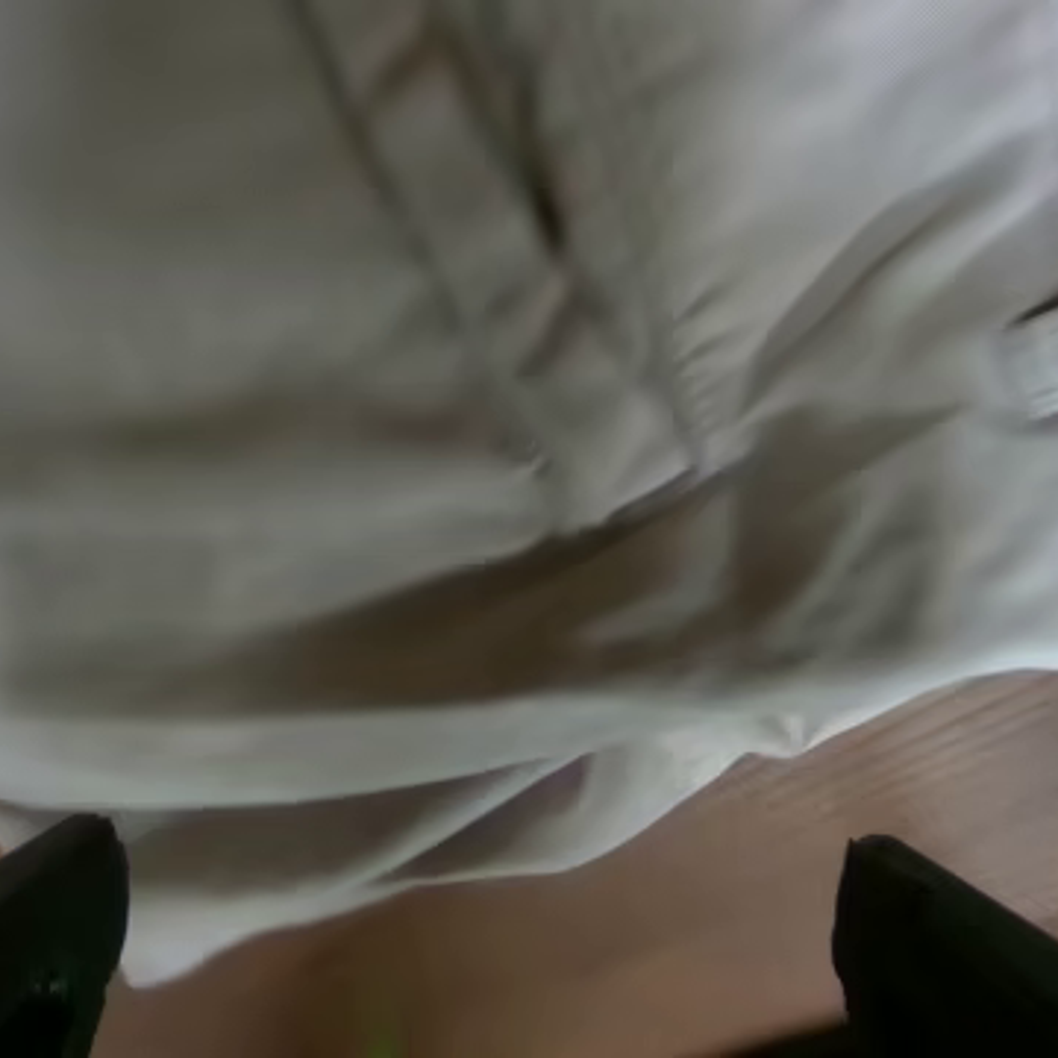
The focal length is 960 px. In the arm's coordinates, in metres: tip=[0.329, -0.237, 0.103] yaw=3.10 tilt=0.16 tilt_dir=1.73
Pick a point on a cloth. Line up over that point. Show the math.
Cloth: pixel (357, 421)
Going straight down, the gripper lands at: (469, 386)
Gap right in the image ≈ -0.022 m
Gap up in the image ≈ -0.006 m
Image right, in the arm's axes = (cos(yaw), sin(yaw)) = (cos(3.10), sin(3.10)) = (-0.999, 0.042)
Image up, in the arm's axes = (-sin(yaw), cos(yaw)) = (-0.042, -0.999)
Move = gap right × image right + gap up × image up = -0.022 × (-0.999, 0.042) + (-0.006) × (-0.042, -0.999) = (0.022, 0.005) m
New position = tip + move = (0.329, -0.237) + (0.022, 0.005) = (0.351, -0.232) m
Length of the move = √(0.022² + 0.005²) = 0.023 m
Lined up before moving (within 0.02 m)? 0.023 ≥ 0.02, so no
